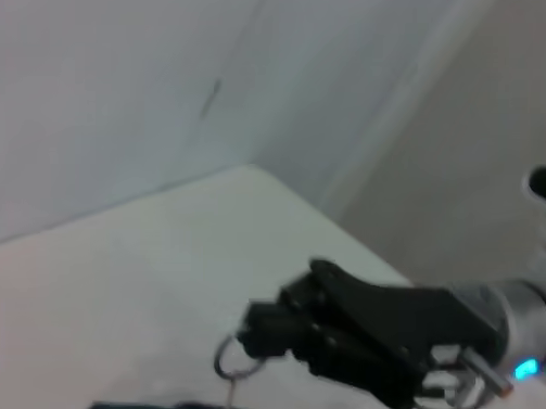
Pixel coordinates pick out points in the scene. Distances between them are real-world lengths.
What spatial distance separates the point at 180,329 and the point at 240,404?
0.282ft

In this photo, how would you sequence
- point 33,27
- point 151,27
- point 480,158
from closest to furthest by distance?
point 33,27 → point 151,27 → point 480,158

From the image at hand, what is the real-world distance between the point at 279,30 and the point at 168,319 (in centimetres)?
29.7

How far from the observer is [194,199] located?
0.762m

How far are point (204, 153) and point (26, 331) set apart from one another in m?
0.303

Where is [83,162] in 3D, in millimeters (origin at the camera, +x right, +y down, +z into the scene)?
(-155, -35, 543)

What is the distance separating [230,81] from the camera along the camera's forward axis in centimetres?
64.8

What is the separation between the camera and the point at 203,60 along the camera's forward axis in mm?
576

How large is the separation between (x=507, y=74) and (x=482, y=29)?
0.111 meters

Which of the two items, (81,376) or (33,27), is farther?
(81,376)

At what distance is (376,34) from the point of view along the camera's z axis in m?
0.883

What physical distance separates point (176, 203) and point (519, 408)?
18.01 inches

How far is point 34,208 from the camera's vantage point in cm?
54.0

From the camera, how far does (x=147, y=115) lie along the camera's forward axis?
0.569m

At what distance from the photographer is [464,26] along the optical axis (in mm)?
1244

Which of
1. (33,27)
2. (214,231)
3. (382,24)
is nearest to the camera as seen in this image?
(33,27)

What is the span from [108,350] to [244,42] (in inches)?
11.73

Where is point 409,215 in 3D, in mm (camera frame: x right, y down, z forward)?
(331, 26, 1598)

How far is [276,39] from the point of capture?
26.02 inches

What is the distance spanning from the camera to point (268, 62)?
2.241ft

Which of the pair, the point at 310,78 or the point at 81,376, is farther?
the point at 310,78

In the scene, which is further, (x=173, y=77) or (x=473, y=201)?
(x=473, y=201)

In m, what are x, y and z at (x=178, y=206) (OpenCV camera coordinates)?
(-0.105, 0.002, 0.734)
